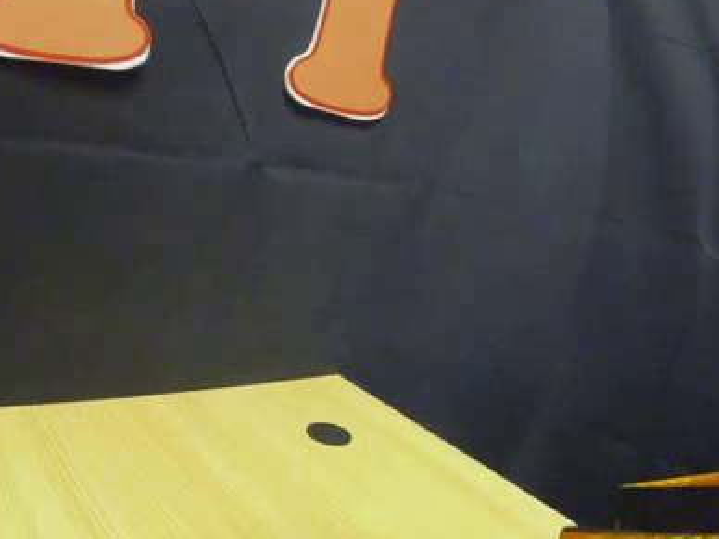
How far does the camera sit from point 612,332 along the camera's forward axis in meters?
0.90

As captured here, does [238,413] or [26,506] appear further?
[238,413]

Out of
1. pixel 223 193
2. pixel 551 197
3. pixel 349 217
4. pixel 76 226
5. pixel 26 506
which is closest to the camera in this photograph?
pixel 26 506

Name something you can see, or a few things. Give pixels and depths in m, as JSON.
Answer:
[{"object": "wooden table", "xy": [67, 486], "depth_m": 0.423}]

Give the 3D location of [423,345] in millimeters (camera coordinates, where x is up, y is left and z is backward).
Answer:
(-130, -105, -935)

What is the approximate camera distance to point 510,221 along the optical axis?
35.81 inches

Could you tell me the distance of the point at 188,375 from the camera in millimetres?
646

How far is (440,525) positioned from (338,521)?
11.0 cm

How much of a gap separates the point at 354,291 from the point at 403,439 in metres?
0.22

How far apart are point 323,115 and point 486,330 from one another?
52.1cm

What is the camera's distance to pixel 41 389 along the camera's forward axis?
20.41 inches

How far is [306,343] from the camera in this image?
0.76 metres

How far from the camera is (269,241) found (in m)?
0.65

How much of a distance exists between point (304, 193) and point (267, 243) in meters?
0.07

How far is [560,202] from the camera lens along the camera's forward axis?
3.079 feet

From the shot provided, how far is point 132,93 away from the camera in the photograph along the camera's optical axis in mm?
470

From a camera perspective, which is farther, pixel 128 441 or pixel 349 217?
pixel 349 217

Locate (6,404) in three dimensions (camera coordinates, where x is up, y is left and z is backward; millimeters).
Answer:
(-154, 345, -498)
